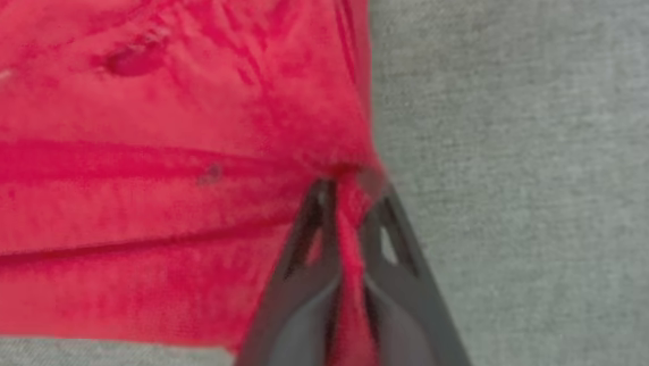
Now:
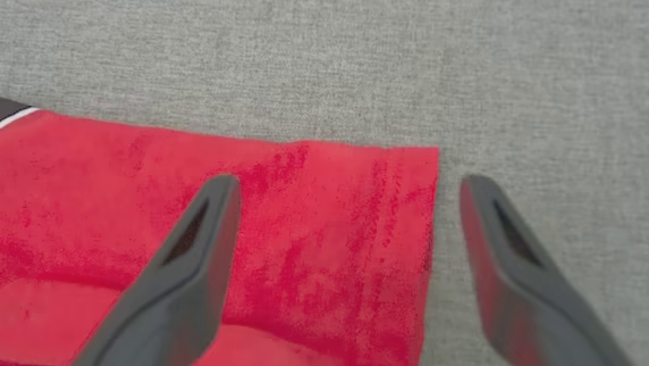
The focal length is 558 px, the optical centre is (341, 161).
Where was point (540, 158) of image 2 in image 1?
out of view
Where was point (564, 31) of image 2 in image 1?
out of view
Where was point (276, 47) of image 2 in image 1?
out of view
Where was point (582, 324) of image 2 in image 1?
on the gripper
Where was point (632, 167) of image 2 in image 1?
out of view
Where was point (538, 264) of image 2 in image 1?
on the gripper
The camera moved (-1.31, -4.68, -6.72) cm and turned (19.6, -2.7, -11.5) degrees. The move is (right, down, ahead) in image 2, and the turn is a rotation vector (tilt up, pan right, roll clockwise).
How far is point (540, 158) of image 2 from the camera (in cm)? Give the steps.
In image 1: out of view, so can't triangulate
Depth by eye ≈ 19.4 cm
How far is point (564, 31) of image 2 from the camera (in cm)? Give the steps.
In image 1: out of view, so can't triangulate
Depth by eye ≈ 20.5 cm
